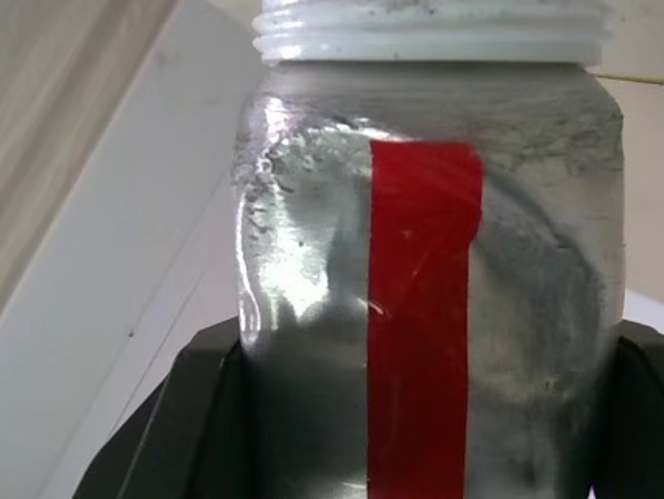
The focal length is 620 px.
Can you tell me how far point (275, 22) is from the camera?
0.232ft

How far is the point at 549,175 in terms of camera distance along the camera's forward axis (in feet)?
0.21

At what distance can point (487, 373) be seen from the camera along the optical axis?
0.07 m

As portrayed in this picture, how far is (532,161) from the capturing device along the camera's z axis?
0.06m

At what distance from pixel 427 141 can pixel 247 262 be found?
0.03 m

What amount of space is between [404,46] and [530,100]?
1.4 cm

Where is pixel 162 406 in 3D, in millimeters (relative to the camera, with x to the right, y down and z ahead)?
(-19, 17, 68)

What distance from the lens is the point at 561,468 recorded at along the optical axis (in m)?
0.07

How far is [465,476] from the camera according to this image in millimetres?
68

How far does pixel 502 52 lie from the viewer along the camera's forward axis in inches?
2.55

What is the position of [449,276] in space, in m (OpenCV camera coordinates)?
(0.012, 0.003, 0.064)

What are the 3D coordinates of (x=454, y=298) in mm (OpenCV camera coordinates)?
(13, 5, 64)

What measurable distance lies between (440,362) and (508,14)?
0.121 ft

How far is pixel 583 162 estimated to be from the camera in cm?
6.5

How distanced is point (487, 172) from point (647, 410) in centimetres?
3.4

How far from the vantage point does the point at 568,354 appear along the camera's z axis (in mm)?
69

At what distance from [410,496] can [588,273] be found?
3.3cm

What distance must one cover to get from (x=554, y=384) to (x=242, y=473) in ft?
0.13
